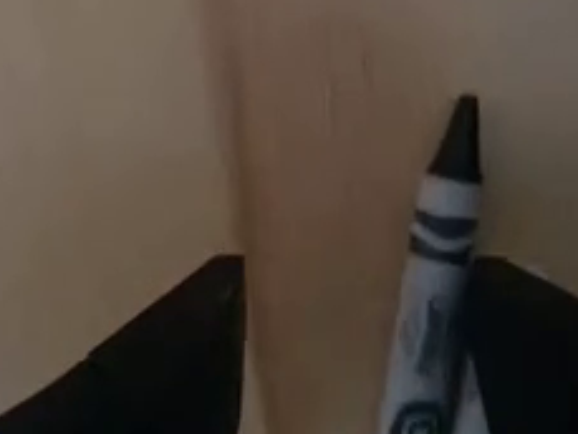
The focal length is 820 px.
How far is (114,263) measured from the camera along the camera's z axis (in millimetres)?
120

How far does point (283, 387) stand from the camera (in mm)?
122

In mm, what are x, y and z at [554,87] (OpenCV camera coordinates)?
(37, -18, 113)

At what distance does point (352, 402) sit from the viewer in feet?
0.399

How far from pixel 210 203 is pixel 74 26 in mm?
32

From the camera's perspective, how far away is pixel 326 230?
118 mm

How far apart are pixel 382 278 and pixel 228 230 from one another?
0.91 inches

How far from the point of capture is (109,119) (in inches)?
4.59

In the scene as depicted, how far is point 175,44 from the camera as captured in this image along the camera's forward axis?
0.115m

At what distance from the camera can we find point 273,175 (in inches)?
4.60

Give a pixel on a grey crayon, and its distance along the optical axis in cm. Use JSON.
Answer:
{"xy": [420, 374], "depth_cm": 11.5}

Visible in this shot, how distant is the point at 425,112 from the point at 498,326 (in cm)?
3.4

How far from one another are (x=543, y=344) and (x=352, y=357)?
0.041 m

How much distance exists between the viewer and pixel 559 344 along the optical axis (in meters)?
0.081

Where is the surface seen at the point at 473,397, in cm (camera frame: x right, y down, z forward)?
(2.5, 2.5, 11.4)
